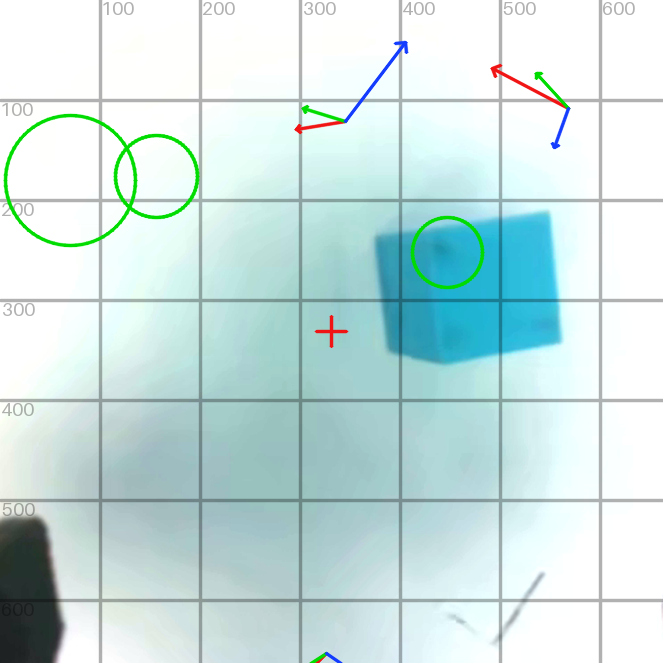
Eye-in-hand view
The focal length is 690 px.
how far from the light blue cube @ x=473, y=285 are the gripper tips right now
118 mm in a straight line.

